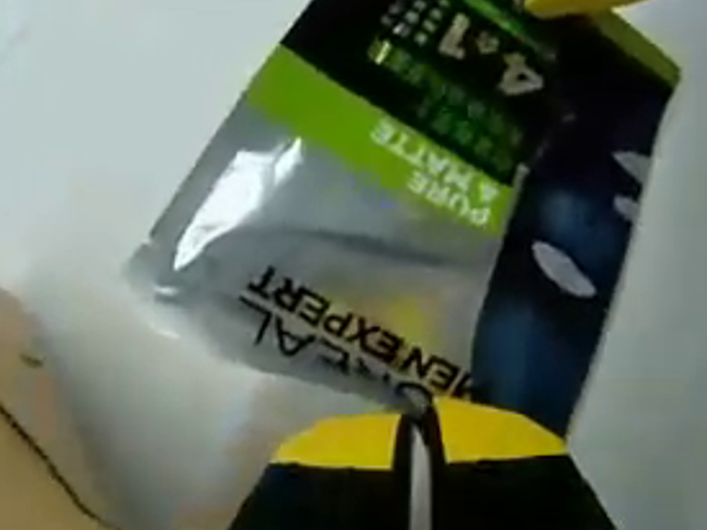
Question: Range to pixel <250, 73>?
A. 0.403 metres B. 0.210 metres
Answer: B.

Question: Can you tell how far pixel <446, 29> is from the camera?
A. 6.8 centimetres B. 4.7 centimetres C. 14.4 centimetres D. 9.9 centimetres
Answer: C.

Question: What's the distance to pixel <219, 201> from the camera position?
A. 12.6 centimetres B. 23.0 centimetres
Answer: A.

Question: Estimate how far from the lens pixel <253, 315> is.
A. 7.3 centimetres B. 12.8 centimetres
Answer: B.

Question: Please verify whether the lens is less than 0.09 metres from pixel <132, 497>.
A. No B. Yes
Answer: A.

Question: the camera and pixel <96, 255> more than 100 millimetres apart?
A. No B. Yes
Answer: B.

